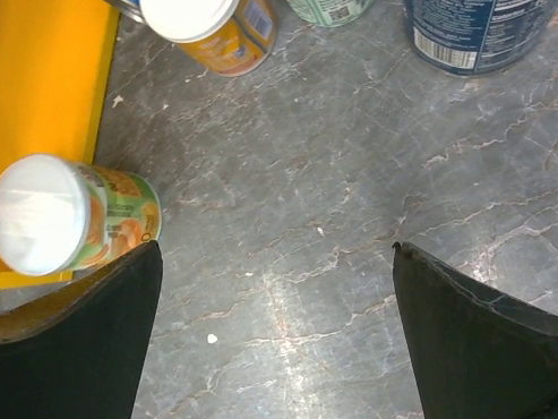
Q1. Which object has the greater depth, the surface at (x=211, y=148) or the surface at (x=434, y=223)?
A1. the surface at (x=211, y=148)

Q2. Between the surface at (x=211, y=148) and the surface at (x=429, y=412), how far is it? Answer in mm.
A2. 249 mm

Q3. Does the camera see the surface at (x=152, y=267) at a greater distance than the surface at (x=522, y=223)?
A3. no

